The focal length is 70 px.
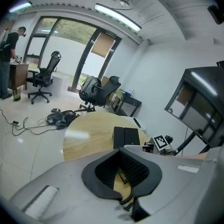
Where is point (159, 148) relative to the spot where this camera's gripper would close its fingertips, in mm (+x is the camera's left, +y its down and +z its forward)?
(-154, 77, 75)

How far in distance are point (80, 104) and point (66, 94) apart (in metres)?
0.802

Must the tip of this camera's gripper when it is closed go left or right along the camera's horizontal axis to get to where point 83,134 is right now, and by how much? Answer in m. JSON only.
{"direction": "left", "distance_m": 0.143}

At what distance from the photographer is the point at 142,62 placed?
5.022 feet

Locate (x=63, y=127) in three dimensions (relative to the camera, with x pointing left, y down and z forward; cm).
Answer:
(77.1, 24.4, 91.8)

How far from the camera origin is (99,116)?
18.33 inches

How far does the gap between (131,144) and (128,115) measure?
4.463ft

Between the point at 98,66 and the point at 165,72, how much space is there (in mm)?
1988

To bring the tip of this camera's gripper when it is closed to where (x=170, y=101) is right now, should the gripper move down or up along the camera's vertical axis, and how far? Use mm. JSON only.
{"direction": "up", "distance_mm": 194}

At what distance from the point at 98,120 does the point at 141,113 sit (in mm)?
1129

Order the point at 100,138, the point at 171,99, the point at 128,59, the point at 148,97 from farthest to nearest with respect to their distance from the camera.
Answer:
1. the point at 128,59
2. the point at 148,97
3. the point at 171,99
4. the point at 100,138

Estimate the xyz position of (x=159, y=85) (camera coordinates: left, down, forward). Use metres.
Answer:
(-0.885, -0.497, 1.015)

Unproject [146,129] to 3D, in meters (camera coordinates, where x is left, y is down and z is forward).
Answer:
(-0.636, 0.320, 1.094)

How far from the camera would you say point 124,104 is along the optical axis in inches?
71.17

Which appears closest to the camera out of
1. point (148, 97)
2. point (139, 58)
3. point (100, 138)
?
point (100, 138)

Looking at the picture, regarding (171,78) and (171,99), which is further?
(171,78)

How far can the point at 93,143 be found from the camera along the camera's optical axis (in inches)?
10.17

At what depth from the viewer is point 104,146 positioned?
0.267m

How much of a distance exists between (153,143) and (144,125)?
41.00 inches

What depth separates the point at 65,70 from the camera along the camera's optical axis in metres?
1.773

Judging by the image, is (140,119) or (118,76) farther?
(118,76)

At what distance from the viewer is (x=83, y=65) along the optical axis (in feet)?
6.097

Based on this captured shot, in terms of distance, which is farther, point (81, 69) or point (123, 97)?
point (81, 69)

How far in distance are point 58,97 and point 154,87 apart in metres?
2.335

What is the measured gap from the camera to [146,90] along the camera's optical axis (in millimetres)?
1290

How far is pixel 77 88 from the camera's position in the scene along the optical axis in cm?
222.2

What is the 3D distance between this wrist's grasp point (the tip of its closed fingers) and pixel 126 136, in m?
0.189
